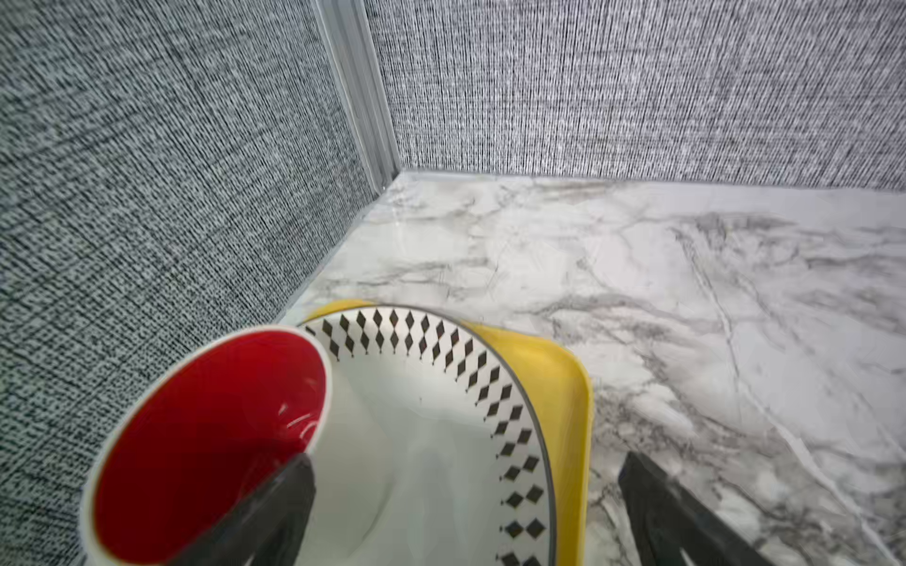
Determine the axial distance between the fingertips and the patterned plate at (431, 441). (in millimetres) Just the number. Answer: 61
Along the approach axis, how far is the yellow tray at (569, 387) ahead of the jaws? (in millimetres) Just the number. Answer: 88
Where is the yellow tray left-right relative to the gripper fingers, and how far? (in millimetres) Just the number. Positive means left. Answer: -66
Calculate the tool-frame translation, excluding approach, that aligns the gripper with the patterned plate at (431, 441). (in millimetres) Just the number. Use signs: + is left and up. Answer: [18, -65]
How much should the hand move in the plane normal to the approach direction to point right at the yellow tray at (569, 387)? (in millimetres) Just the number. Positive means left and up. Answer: [-66, -53]
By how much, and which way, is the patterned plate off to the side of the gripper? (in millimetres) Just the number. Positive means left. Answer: 18
